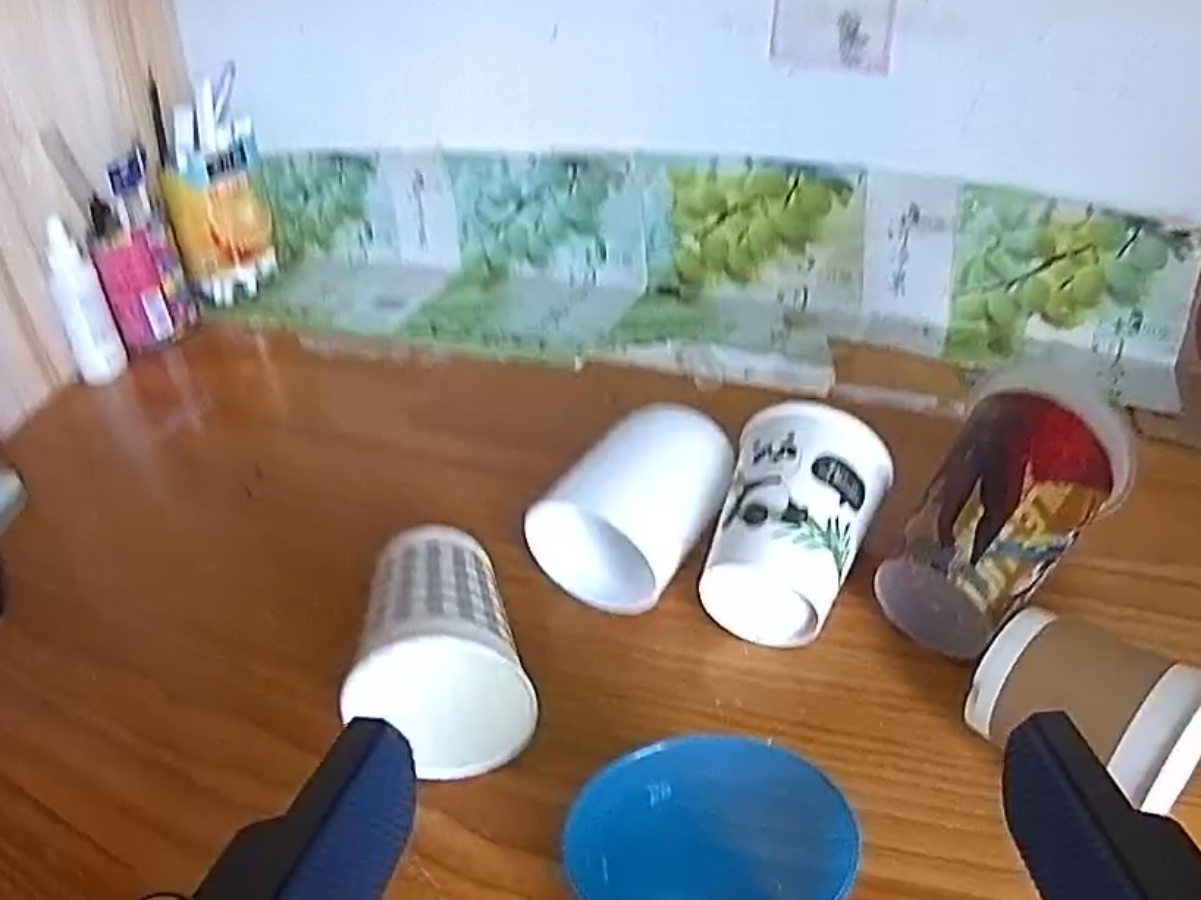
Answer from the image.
Q1. Moving rightward in the image from the brown sleeved cup at (x=1097, y=693), is the gripper heading toward or away from the plain white cup at (x=632, y=507)?
A1. Away from

Q2. For a person standing where the camera is and facing the same way, which hand, left or right, is nearer to the brown sleeved cup at (x=1097, y=693)?
A2. Right

Q3. If you push the panda-print cup at (x=797, y=523) toward the centre of the photo, on which side of it are you, left or right?
A3. Right

Q4. If the panda-print cup at (x=797, y=523) were slid sideways to the farther side edge of the photo, which edge would it reach, right or left?
A4. Left

Q5. Turn the image upside down: which of the blue plastic cup at (x=709, y=881) or the plain white cup at (x=632, y=507) would now appear higher?
A5. The blue plastic cup

